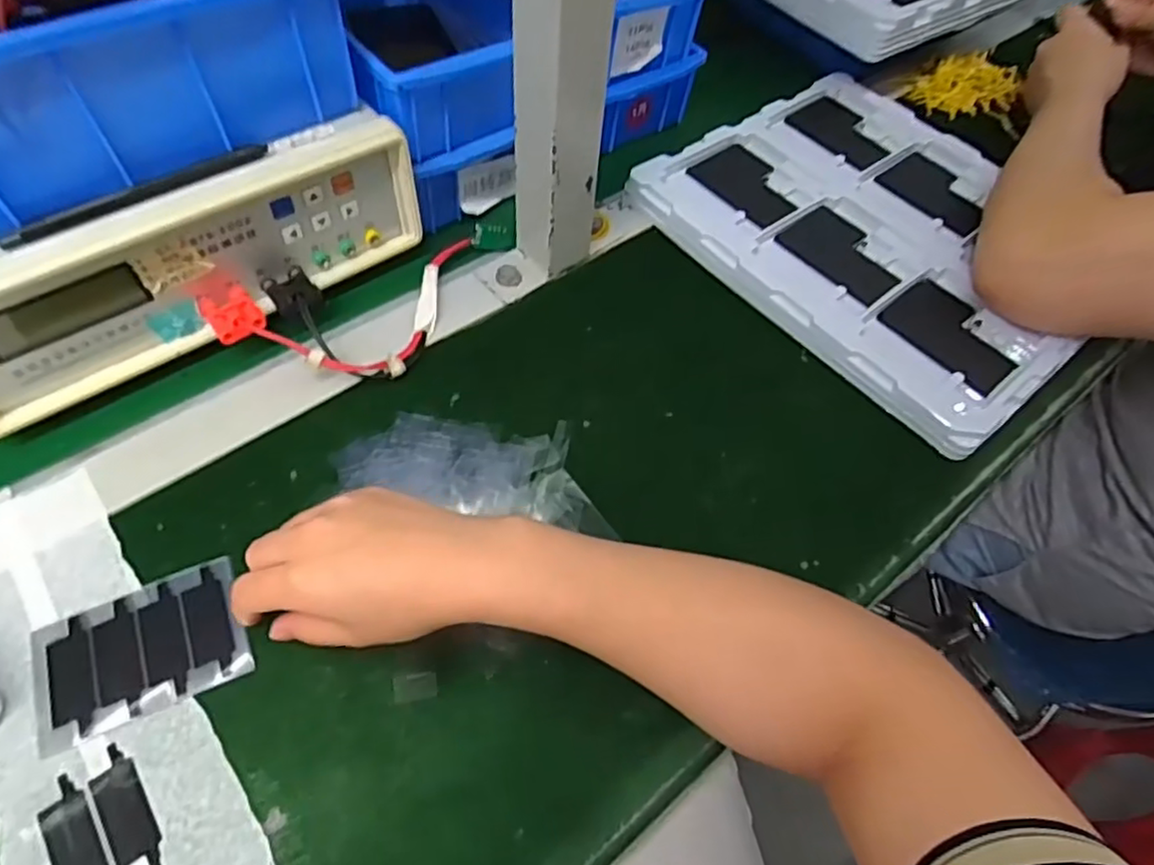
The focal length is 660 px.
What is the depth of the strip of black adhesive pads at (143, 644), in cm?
33.2
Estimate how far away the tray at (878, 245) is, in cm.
52.8
